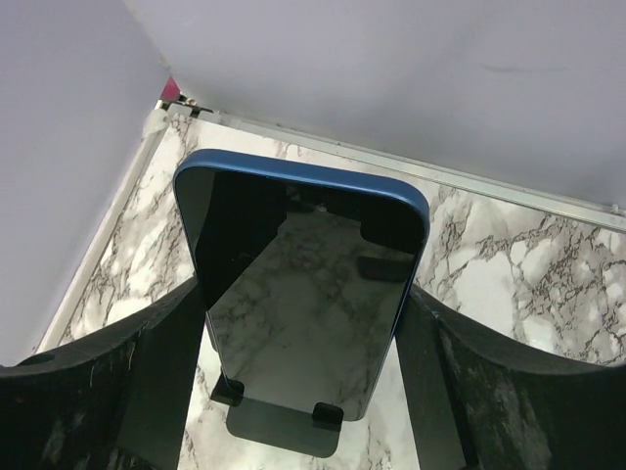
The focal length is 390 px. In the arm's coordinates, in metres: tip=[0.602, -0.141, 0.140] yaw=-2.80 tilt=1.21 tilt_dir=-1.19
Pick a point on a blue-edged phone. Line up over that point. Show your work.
Blue-edged phone: pixel (303, 255)
Where the gripper would land: (300, 287)
Offset right in the picture ~ 0.008 m
Offset up in the picture ~ 0.000 m
Picture right, in the arm's axes = (cos(yaw), sin(yaw)) = (cos(-2.80), sin(-2.80)) = (-0.942, -0.335)
Picture up, in the arm's axes = (-sin(yaw), cos(yaw)) = (0.335, -0.942)
Move = offset right * picture right + offset up * picture up = 0.008 * (-0.942, -0.335) + 0.000 * (0.335, -0.942) = (-0.008, -0.003) m
Goal = tip + move = (0.602, -0.141) + (-0.008, -0.003) = (0.594, -0.144) m
Distance to move = sqrt((-0.008)**2 + (-0.003)**2) = 0.009 m
Lined up already (within 0.02 m)? 0.009 < 0.02, so yes
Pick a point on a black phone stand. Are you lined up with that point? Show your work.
Black phone stand: pixel (284, 431)
Where the gripper would land: (300, 287)
Offset right in the picture ~ -0.029 m
Offset up in the picture ~ -0.065 m
Picture right, in the arm's axes = (cos(yaw), sin(yaw)) = (cos(-2.80), sin(-2.80)) = (-0.942, -0.335)
Picture up, in the arm's axes = (-sin(yaw), cos(yaw)) = (0.335, -0.942)
Move = offset right * picture right + offset up * picture up = -0.029 * (-0.942, -0.335) + (-0.065) * (0.335, -0.942) = (0.006, 0.071) m
Goal = tip + move = (0.602, -0.141) + (0.006, 0.071) = (0.608, -0.070) m
Distance to move = sqrt(0.006**2 + 0.071**2) = 0.071 m
Lined up (within 0.02 m)? 0.071 >= 0.02, so no
